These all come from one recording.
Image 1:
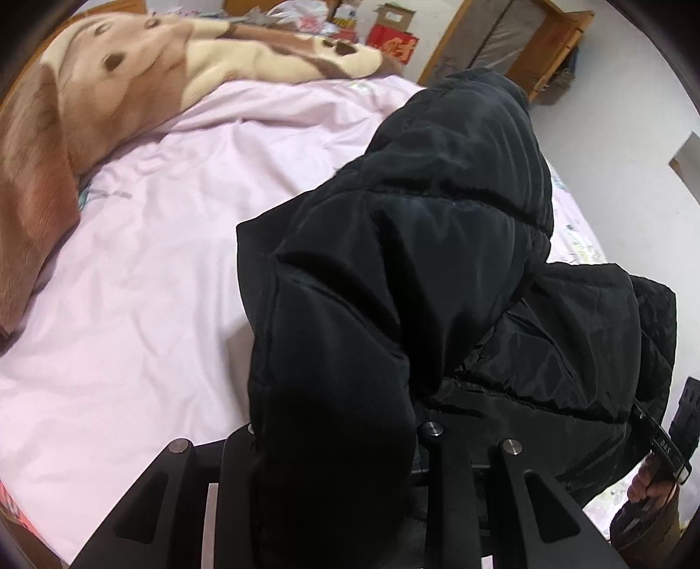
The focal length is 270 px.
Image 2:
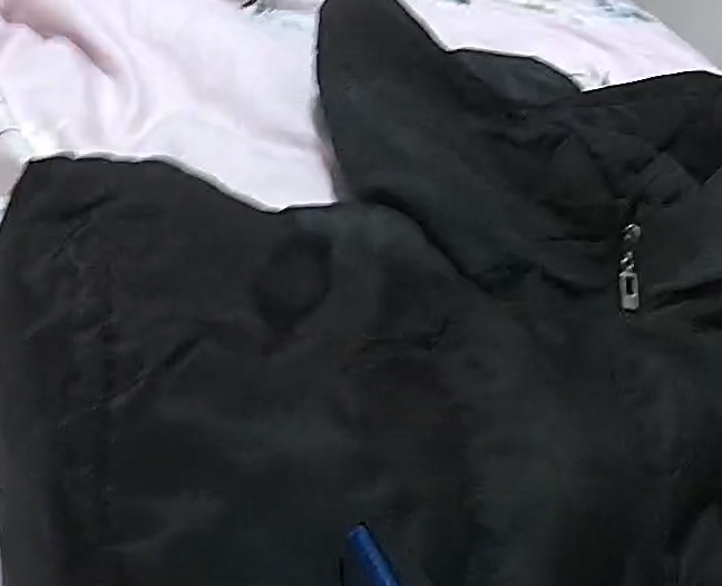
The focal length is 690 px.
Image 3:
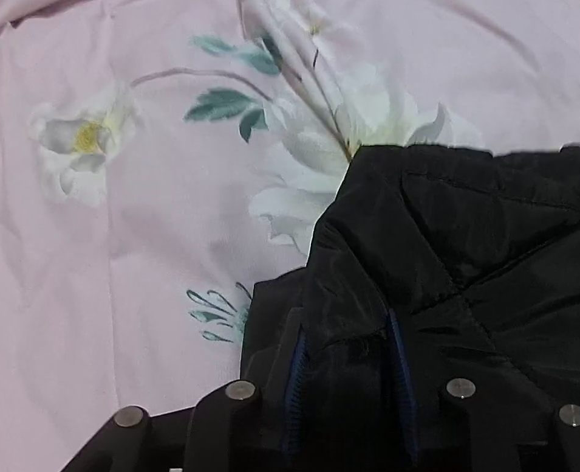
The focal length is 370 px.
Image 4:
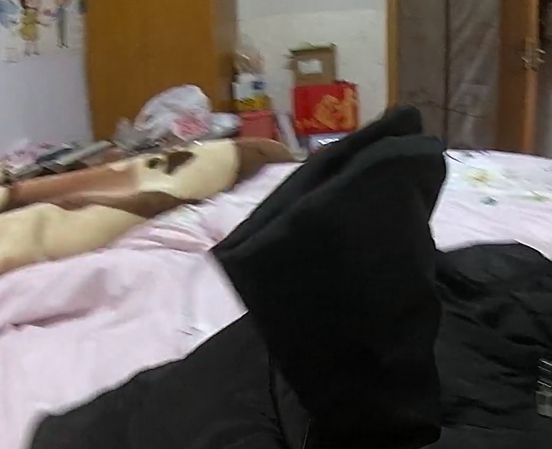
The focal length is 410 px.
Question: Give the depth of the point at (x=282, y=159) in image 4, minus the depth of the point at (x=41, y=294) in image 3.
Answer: 34.2 in

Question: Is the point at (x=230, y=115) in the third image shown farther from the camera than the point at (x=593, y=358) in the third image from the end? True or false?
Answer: False

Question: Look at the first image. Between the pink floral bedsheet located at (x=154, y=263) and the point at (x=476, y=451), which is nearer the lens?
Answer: The point at (x=476, y=451)

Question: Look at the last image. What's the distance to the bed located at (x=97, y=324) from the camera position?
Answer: 20.0 in

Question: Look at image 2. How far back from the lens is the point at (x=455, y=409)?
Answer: 8.9 in

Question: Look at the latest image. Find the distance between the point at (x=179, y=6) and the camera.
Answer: 77.8 in

